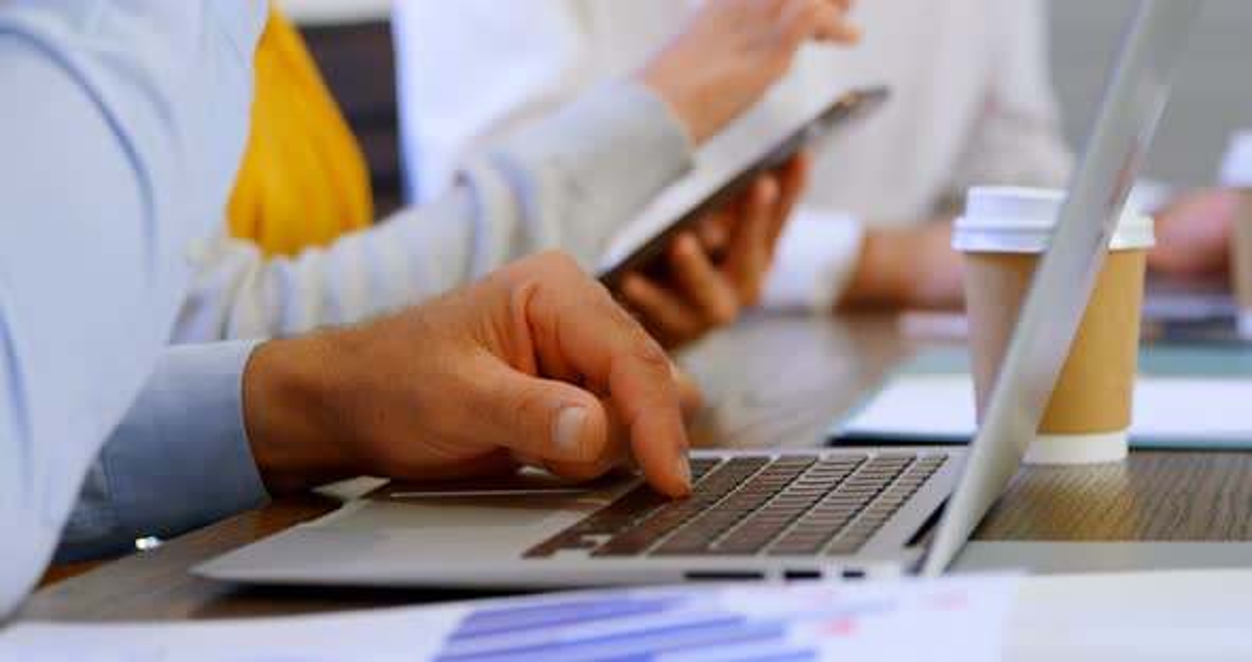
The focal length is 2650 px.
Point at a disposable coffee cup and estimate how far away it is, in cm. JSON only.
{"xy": [1098, 340], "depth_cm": 114.6}
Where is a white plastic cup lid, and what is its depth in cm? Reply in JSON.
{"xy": [1032, 221], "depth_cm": 114.6}
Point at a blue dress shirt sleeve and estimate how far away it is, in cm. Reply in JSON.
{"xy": [170, 457], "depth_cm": 111.8}
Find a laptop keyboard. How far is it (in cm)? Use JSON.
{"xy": [756, 508], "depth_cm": 98.8}
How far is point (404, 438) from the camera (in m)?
1.08
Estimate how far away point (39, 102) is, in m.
0.93
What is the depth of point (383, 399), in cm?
107.3
